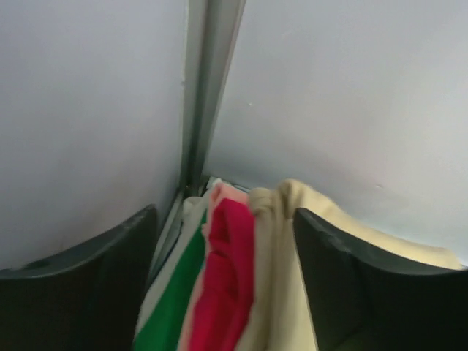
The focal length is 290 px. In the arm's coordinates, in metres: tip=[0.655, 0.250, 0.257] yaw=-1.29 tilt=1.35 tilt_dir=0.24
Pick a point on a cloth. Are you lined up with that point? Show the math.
Cloth: pixel (221, 310)
Spot straight below the gripper: (214, 241)
Offset right in the picture ≈ 0.006 m
Offset up in the picture ≈ -0.045 m
Picture right, in the arm's axes = (cos(yaw), sin(yaw)) = (cos(-1.29), sin(-1.29)) = (0.277, -0.961)
Picture up, in the arm's axes = (-sin(yaw), cos(yaw)) = (0.961, 0.277)
Move = offset right × picture right + offset up × picture up = 0.006 × (0.277, -0.961) + (-0.045) × (0.961, 0.277) = (-0.042, -0.018) m
Target = tip + move = (0.655, 0.250) + (-0.042, -0.018) = (0.613, 0.232) m
Distance to move = √((-0.042)² + (-0.018)²) = 0.046 m
Lined up (within 0.02 m)? 0.046 ≥ 0.02, so no
